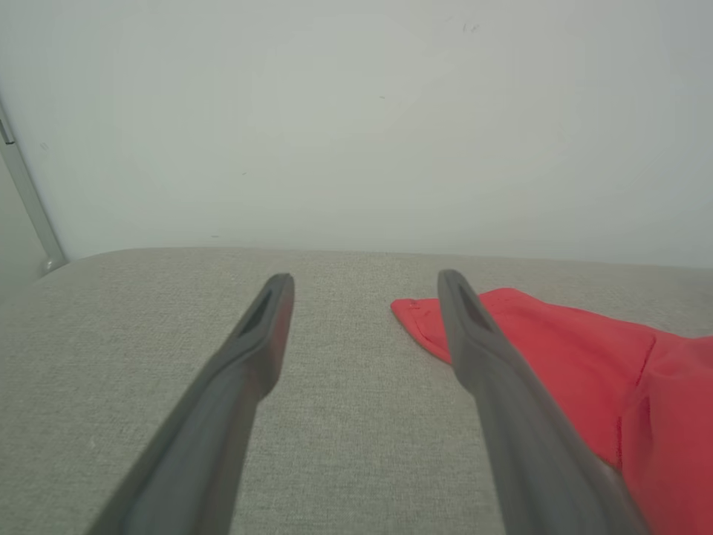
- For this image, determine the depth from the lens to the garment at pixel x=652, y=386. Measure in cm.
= 19
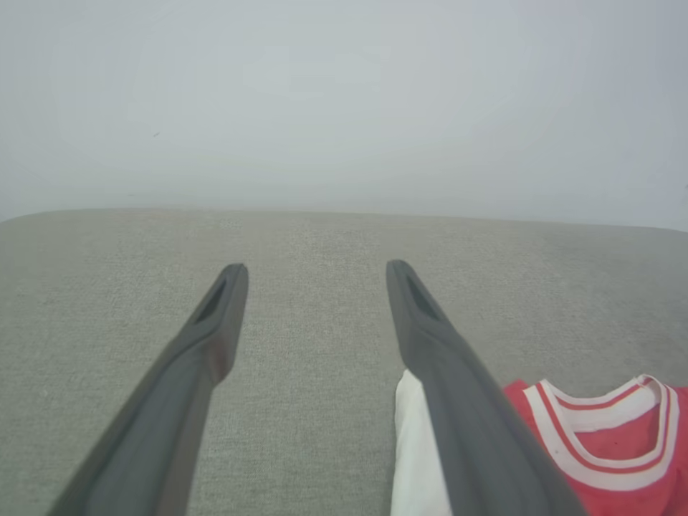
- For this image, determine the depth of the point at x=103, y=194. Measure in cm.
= 58
